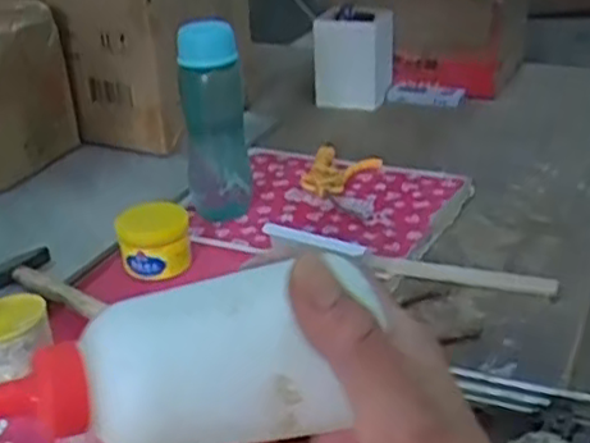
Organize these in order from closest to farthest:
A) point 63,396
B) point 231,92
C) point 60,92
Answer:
1. point 63,396
2. point 231,92
3. point 60,92

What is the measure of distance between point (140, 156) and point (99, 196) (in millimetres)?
165

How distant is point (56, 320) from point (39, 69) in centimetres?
50.3

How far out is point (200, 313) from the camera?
0.843ft

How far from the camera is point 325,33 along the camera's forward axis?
158.2 centimetres

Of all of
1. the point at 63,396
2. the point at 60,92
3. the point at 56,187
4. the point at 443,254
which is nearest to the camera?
the point at 63,396

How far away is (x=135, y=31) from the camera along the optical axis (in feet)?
3.945

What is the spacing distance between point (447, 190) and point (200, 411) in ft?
2.872

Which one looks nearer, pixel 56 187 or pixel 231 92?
pixel 231 92

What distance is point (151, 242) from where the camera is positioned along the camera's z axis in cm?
89.3

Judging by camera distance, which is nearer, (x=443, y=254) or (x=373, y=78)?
(x=443, y=254)

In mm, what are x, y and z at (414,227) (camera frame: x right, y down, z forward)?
(151, 7, 990)

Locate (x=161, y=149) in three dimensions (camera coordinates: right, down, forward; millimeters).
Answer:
(-211, -115, 1245)

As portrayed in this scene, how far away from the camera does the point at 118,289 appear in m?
0.915

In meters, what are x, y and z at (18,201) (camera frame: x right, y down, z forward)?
(-0.376, -0.027, 1.066)

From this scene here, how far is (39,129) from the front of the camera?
1188 mm

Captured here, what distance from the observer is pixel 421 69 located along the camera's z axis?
69.46 inches

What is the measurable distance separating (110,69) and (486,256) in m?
0.681

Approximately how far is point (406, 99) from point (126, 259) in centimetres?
88.5

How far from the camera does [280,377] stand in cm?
25.5

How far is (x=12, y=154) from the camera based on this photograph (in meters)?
1.139

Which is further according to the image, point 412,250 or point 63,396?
point 412,250

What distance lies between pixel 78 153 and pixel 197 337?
1062mm
